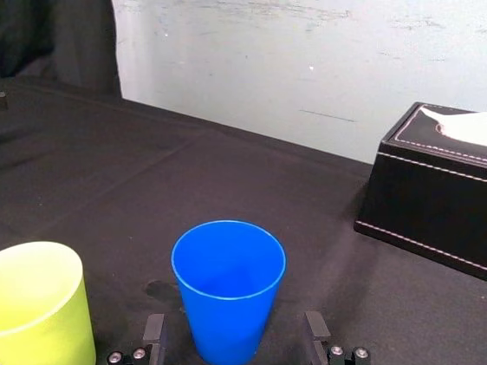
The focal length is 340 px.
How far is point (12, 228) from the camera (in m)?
0.344
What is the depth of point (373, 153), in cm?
69.8
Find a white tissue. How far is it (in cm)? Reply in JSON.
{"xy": [461, 127], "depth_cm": 29.0}
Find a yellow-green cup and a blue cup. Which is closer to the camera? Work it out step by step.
Yellow-green cup: pixel (22, 316), depth ≈ 21.0 cm
Blue cup: pixel (230, 285), depth ≈ 24.1 cm
Depths: 21.0 < 24.1
Answer: yellow-green cup
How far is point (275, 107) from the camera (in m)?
0.780
